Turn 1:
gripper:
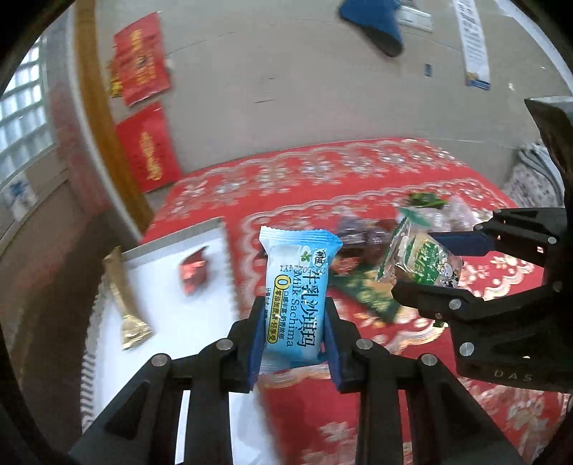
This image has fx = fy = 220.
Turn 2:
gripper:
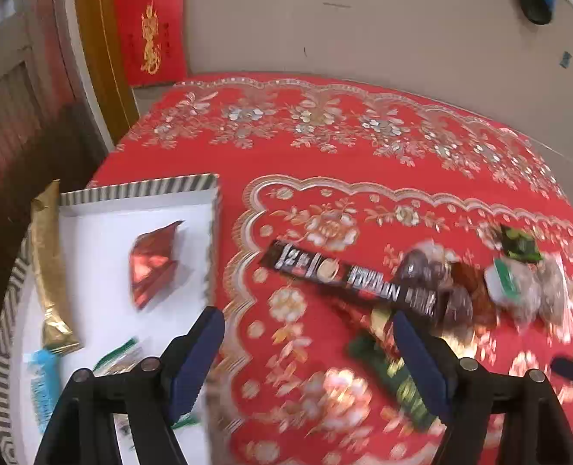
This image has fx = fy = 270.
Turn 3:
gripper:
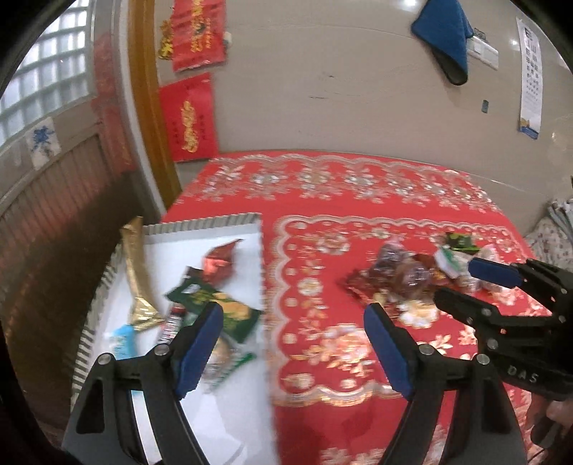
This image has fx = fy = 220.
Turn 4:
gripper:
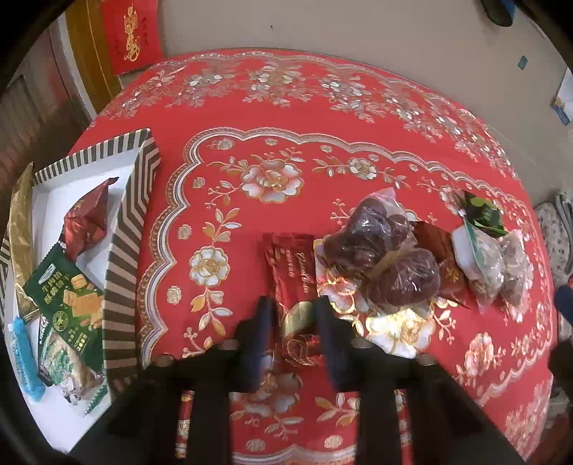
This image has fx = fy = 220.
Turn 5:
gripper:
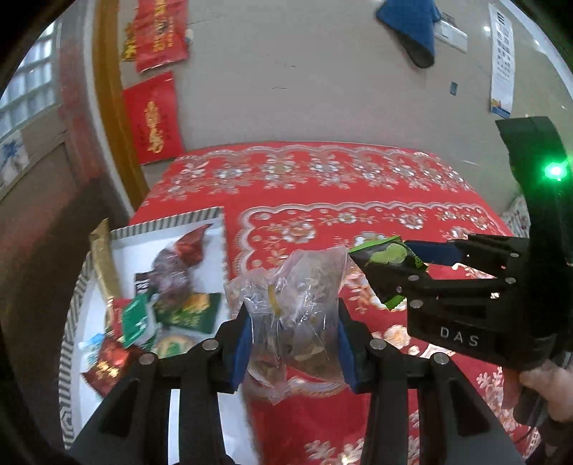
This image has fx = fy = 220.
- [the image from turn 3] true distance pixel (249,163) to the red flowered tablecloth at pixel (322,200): 244 mm
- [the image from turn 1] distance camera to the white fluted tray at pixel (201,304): 248 mm
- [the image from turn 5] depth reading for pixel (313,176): 426 mm
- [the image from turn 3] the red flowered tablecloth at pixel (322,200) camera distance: 394 mm
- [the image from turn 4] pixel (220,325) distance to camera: 122 mm
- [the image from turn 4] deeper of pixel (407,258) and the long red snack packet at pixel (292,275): the long red snack packet at pixel (292,275)
